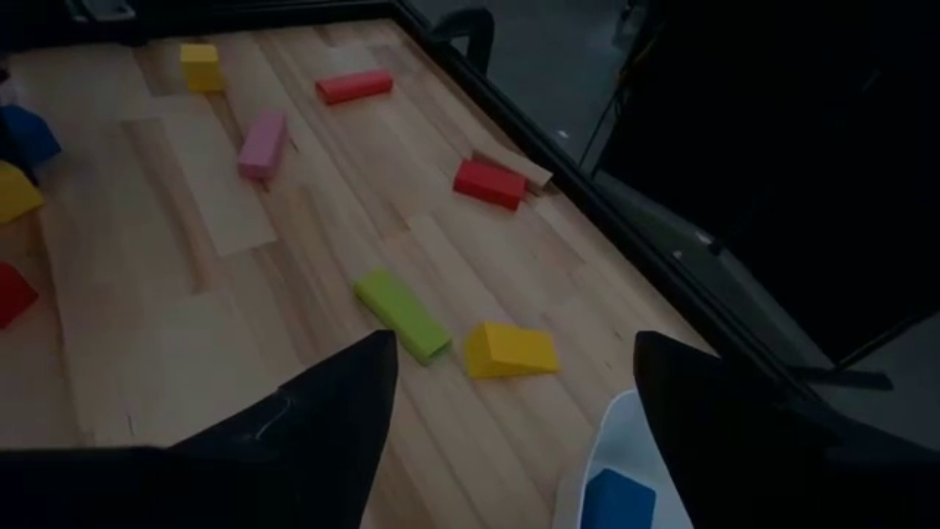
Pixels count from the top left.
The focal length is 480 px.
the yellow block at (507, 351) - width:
32 mm.
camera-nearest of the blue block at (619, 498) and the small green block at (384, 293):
The blue block.
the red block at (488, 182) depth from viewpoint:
420 mm.
